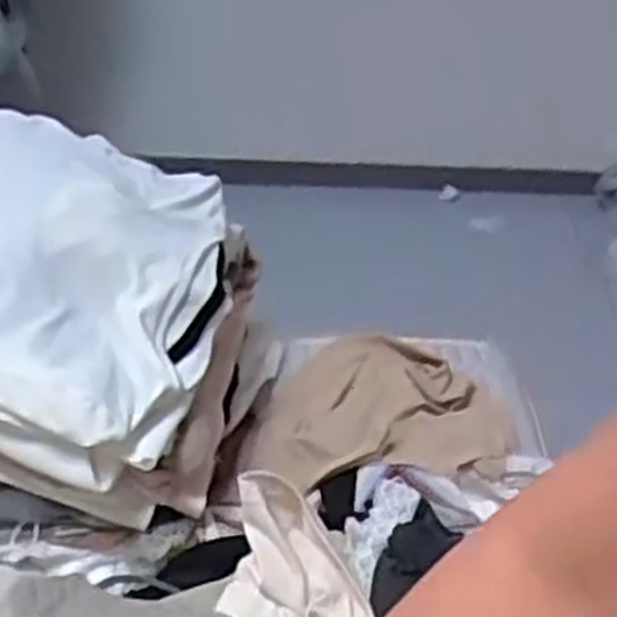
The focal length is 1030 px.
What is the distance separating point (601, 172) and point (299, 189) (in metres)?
0.660

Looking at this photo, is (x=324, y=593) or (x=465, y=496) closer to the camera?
(x=324, y=593)

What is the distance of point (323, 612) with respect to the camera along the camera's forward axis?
74.2 centimetres

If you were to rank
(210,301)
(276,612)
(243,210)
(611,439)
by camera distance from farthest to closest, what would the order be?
(243,210) → (210,301) → (276,612) → (611,439)

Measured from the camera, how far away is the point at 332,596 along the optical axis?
75.3cm

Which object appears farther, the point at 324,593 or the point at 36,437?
the point at 36,437

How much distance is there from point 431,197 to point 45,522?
148.5cm

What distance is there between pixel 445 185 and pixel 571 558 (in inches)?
75.19

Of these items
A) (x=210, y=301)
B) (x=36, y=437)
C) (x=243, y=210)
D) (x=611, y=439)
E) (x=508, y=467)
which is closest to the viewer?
(x=611, y=439)

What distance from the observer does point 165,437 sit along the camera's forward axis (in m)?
0.866

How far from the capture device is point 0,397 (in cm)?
83.1

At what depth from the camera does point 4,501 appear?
90.7 centimetres

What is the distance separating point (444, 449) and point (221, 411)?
0.229 meters

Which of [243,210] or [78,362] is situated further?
[243,210]

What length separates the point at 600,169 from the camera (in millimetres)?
2244

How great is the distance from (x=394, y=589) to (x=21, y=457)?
32.7 centimetres

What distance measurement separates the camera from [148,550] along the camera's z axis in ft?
3.014

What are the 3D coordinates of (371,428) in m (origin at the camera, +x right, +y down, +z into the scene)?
(0.065, 0.122, 1.034)

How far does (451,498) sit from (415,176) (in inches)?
50.05

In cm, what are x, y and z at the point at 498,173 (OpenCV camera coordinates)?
(40.5, -28.3, 219.8)

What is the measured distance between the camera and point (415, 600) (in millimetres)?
373

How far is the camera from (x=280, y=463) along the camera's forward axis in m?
1.015

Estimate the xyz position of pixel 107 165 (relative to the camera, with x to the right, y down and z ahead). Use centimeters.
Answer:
(-18.6, -13.1, 98.9)
